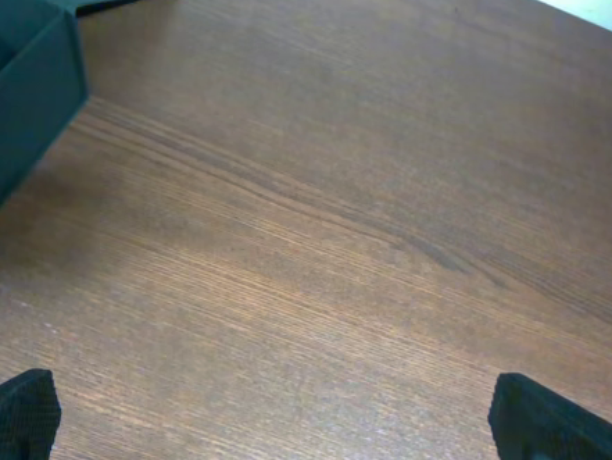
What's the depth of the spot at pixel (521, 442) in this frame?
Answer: 8.7 centimeters or so.
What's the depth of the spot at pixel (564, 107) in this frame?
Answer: 51.2 centimeters or so.
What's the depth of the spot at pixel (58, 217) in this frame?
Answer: 30.1 centimeters or so.
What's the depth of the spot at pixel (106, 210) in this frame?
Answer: 31.3 centimeters or so.
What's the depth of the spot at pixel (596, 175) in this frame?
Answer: 47.8 centimeters or so.
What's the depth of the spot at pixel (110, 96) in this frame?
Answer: 35.4 centimeters or so.
